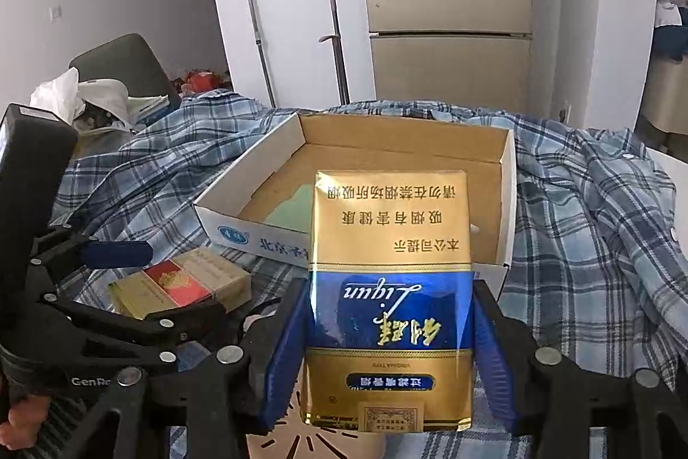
<question>width of the gold-and-blue carton, in m?</question>
<answer>0.050</answer>
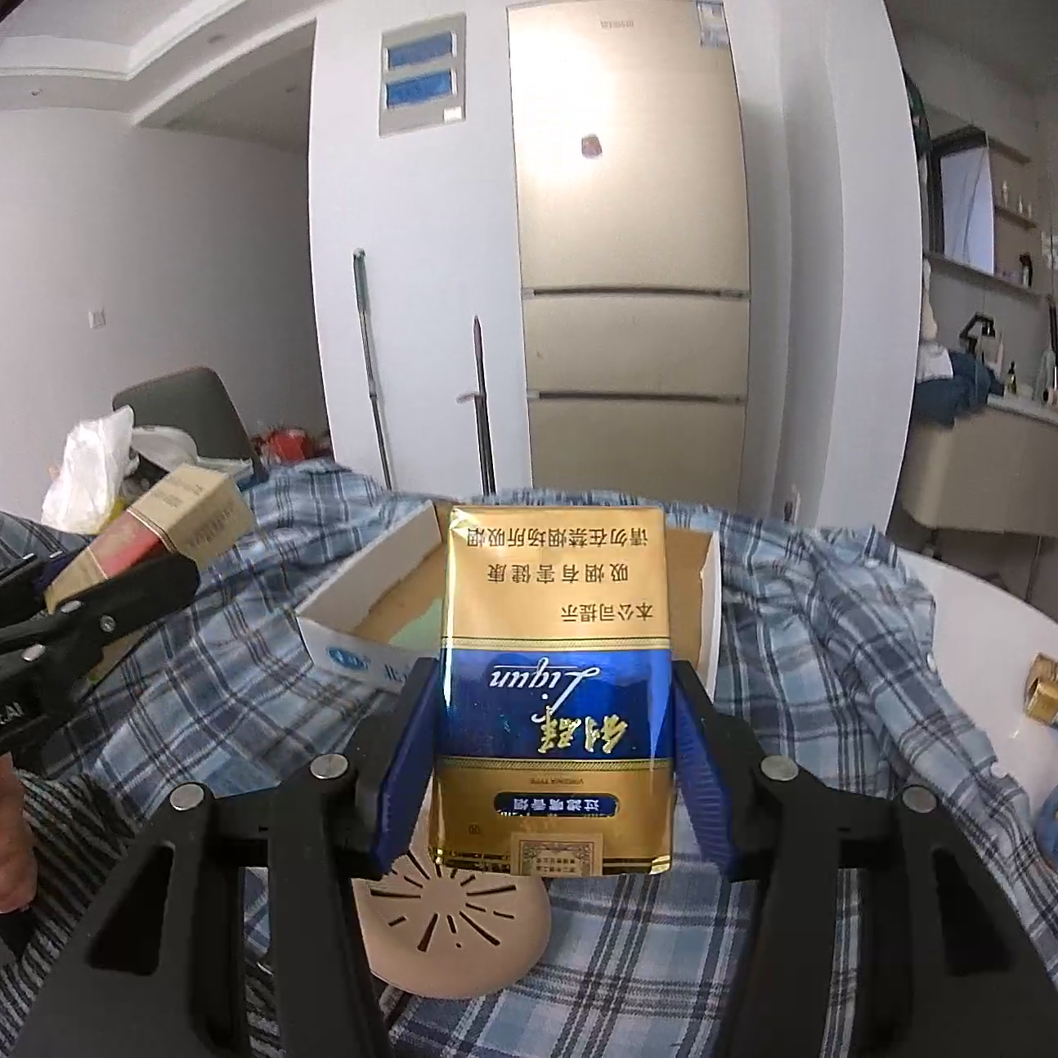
<question>width of the blue-and-gold cigarette pack, in m?</question>
<answer>0.050</answer>
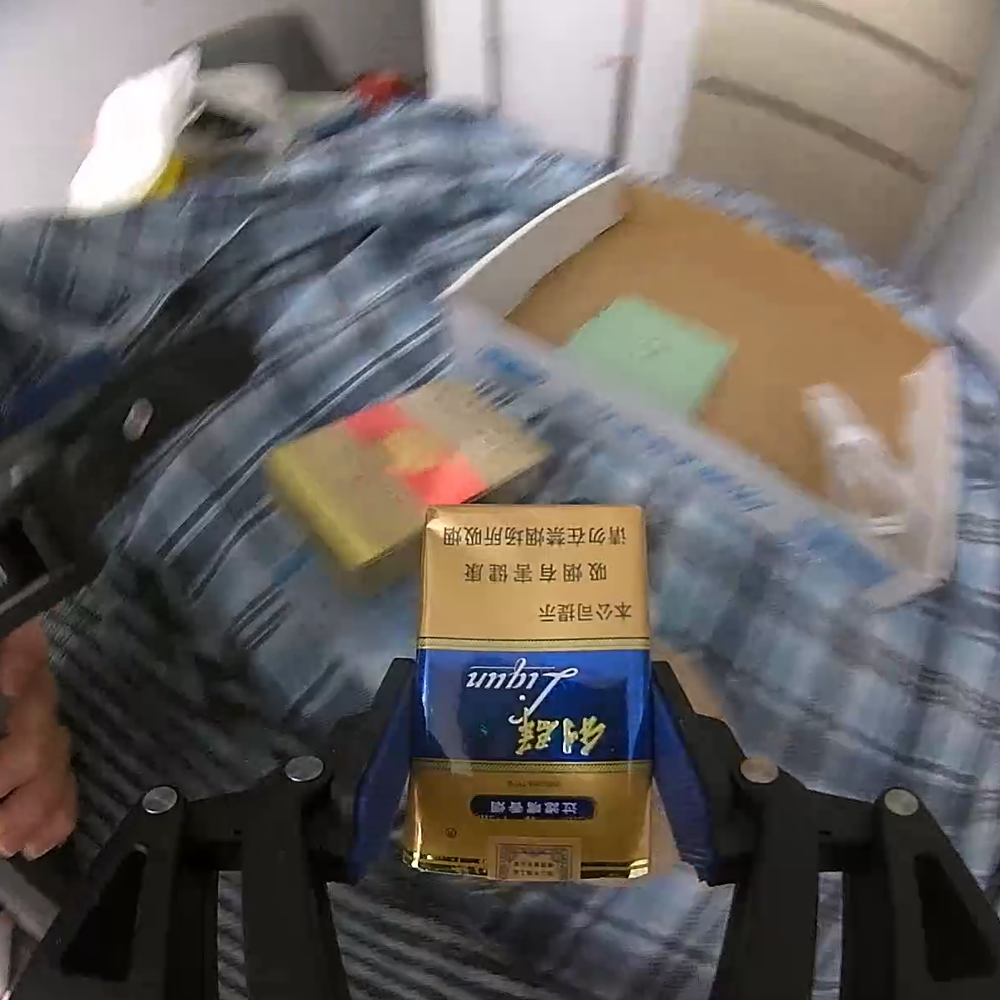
<question>width of the blue-and-gold pack, in m?</question>
<answer>0.051</answer>
